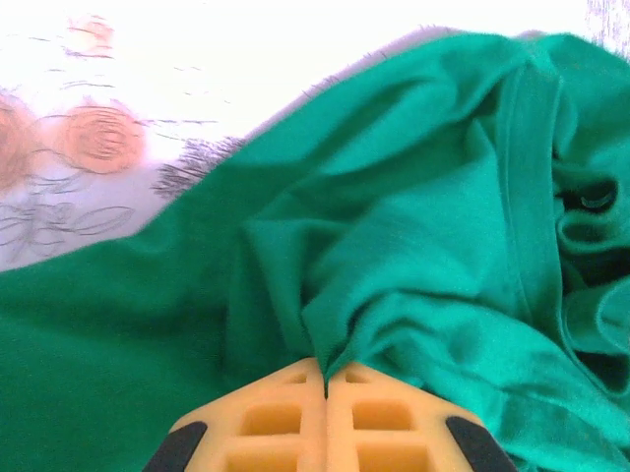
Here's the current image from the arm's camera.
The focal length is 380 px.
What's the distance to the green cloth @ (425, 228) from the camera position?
Close to 13.2 centimetres.
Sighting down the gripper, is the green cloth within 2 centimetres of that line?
no
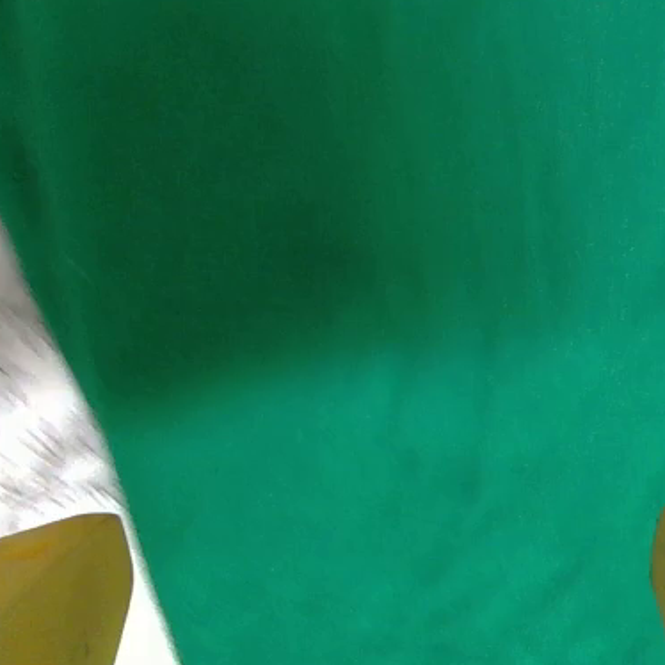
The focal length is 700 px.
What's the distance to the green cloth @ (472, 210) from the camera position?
Close to 15.6 centimetres.
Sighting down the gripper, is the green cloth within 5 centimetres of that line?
yes
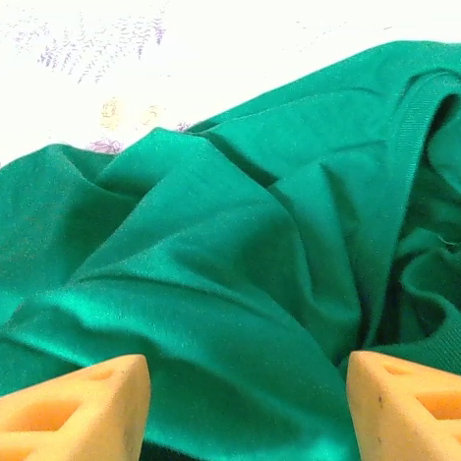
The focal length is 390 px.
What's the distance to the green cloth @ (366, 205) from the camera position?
Close to 16.7 centimetres.
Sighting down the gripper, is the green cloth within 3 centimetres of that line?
no
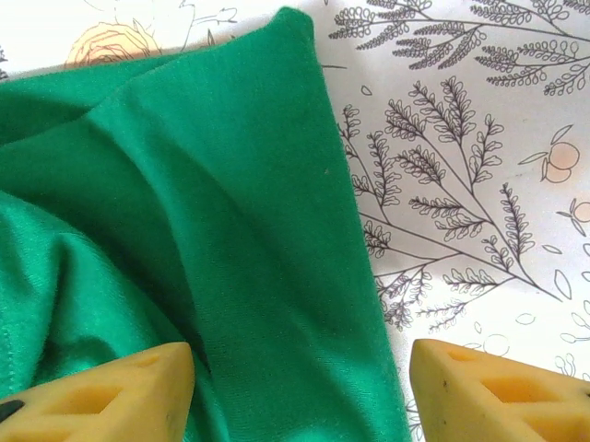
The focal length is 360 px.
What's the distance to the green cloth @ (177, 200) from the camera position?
Close to 11.1 centimetres.
